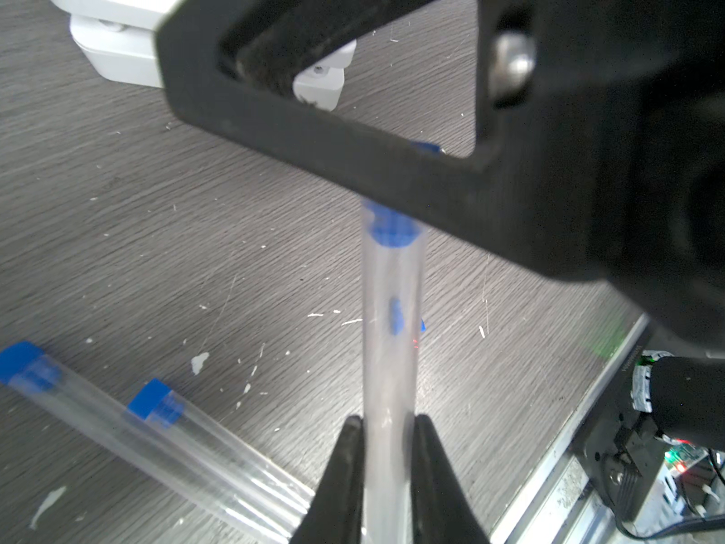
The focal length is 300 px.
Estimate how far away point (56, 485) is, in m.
0.135
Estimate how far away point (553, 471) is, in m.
0.232
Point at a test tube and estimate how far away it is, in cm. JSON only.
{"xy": [22, 367], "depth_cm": 13.0}
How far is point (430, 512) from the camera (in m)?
0.062
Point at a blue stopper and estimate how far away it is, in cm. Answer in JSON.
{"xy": [155, 403], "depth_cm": 14.6}
